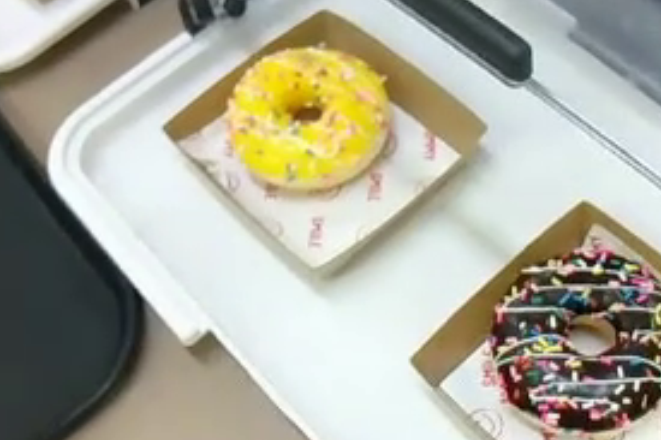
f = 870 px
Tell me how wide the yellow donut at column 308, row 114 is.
approx. 9.2 centimetres

